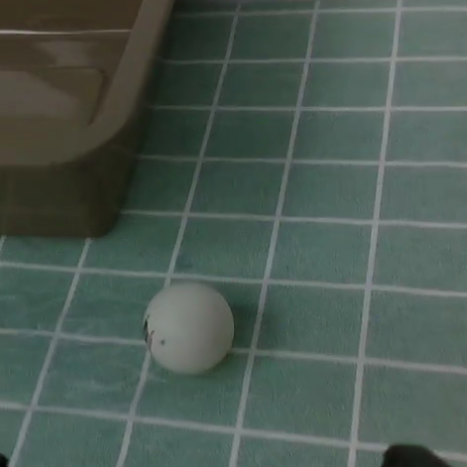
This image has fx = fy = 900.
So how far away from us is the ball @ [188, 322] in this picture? 37.9 cm
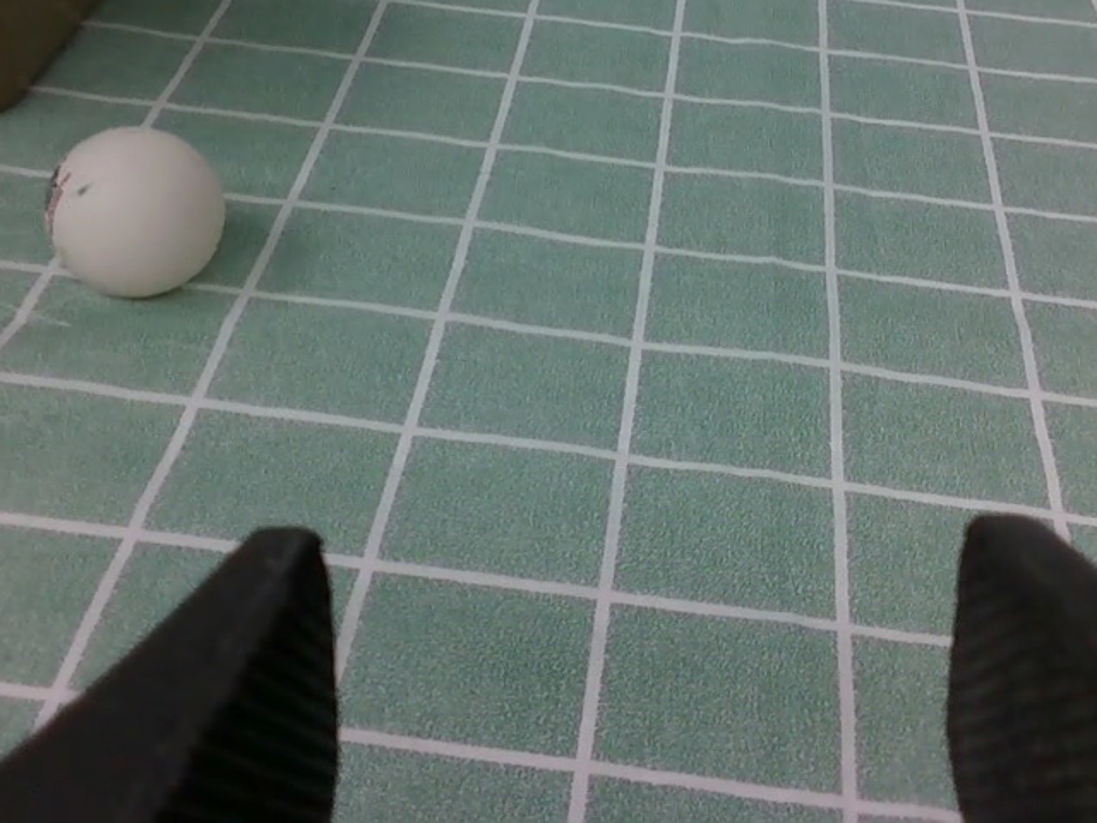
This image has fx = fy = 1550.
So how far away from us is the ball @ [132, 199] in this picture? 34.9 cm
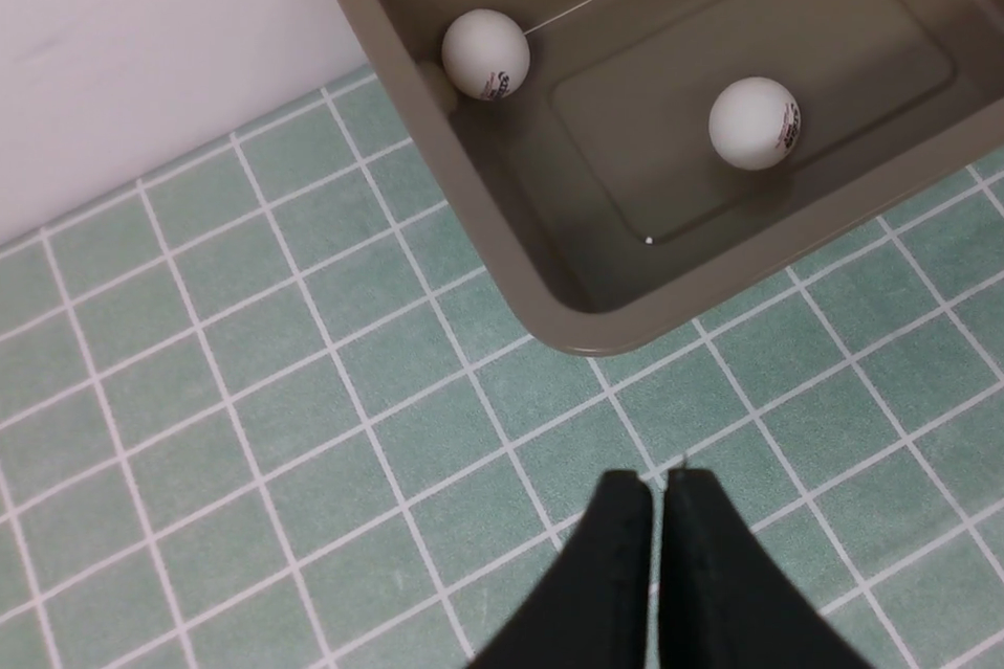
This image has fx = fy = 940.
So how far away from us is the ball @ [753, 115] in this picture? 40.3 cm
